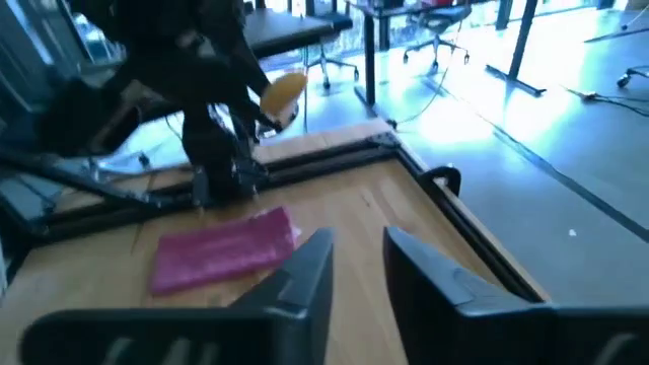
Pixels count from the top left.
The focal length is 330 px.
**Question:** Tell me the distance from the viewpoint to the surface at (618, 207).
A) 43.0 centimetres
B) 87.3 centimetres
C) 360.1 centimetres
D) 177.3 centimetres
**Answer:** D

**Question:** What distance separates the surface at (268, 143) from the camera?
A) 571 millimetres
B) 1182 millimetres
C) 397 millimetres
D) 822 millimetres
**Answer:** D

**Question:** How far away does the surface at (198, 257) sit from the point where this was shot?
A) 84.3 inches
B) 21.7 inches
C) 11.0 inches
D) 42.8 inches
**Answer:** B

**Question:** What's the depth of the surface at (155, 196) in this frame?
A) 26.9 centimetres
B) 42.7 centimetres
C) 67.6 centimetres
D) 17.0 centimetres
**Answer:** C

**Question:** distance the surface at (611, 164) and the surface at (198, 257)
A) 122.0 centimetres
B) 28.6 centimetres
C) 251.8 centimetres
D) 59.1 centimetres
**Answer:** C

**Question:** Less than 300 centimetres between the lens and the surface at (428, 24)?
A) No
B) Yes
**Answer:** A

